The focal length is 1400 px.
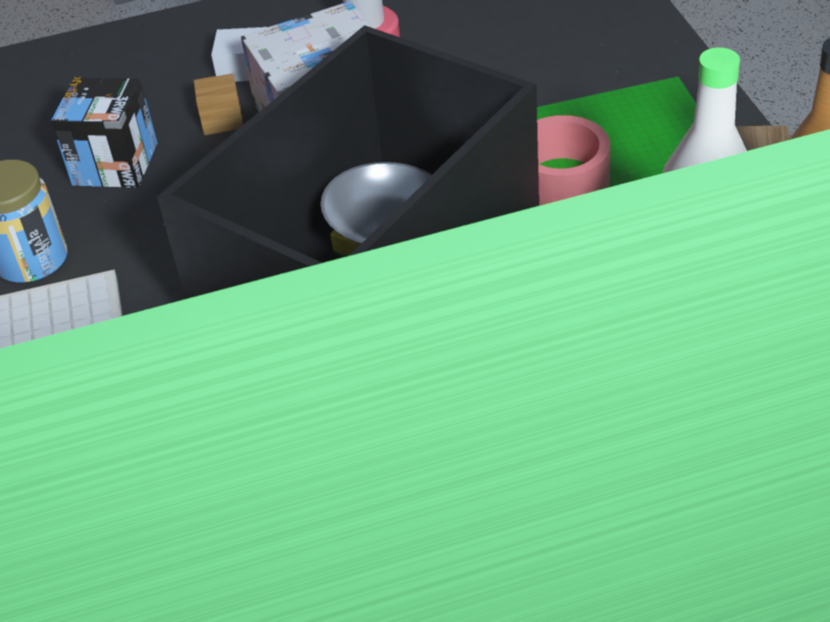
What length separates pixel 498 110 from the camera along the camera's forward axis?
4.364 ft

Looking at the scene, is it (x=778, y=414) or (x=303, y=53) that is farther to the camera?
(x=303, y=53)

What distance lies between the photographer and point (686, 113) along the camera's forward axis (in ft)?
4.97

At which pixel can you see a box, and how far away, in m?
(105, 131), 1.451 m

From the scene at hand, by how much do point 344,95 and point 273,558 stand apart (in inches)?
26.96

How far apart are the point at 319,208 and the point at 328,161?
0.167 feet

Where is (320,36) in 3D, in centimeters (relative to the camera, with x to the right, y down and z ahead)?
(-10.2, -29.5, 150.8)

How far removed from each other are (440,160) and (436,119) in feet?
0.17

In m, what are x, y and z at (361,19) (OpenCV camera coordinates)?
(-0.058, -0.318, 1.525)

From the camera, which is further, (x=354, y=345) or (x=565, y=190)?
(x=565, y=190)

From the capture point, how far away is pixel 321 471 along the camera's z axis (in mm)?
758

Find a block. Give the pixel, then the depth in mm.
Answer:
(218, 104), 1532 mm

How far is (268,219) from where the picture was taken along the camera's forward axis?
4.451 feet

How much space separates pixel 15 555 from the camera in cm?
73.2

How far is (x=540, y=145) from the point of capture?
1460mm

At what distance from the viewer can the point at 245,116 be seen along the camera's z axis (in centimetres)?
157.6

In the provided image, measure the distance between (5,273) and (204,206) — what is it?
261 mm

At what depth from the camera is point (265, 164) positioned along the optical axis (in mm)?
1319

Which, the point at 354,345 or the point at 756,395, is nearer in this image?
the point at 354,345
